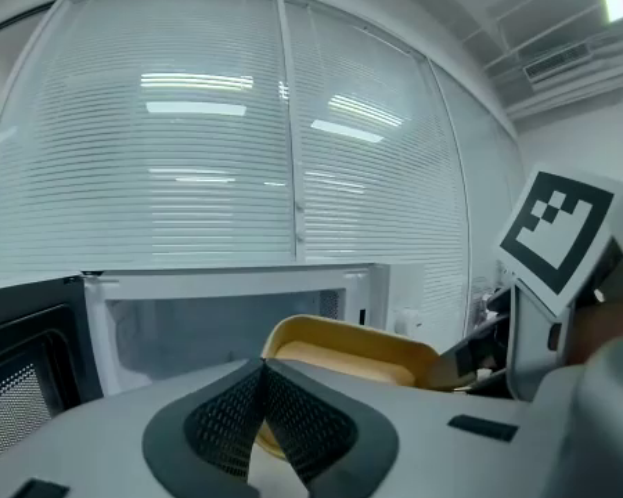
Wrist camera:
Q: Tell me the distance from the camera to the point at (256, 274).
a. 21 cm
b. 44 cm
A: a
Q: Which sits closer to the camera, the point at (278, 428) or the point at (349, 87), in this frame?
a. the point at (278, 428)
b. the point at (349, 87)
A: a
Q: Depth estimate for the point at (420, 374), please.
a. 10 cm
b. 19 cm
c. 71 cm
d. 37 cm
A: b
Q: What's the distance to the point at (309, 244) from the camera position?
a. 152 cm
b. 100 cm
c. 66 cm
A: c
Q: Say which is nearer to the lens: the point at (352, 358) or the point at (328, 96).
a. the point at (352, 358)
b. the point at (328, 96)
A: a
